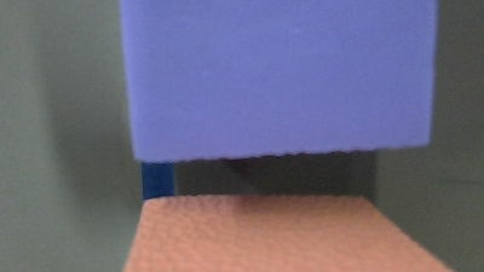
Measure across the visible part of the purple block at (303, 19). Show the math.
True size: about 5.8 cm
Opposite edges: (122, 19), (436, 19)
Apparent size = 436 - 122 = 314 px
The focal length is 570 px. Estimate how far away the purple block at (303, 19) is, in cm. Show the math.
Distance = focal length * true size / apparent size = 570 * 5.8 / 314 = 10.5 cm
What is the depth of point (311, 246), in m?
0.110
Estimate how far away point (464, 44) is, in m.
0.166
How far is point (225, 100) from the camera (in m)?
0.108
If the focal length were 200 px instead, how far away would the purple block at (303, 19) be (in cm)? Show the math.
Distance = focal length * true size / apparent size = 200 * 5.8 / 314 = 3.7 cm
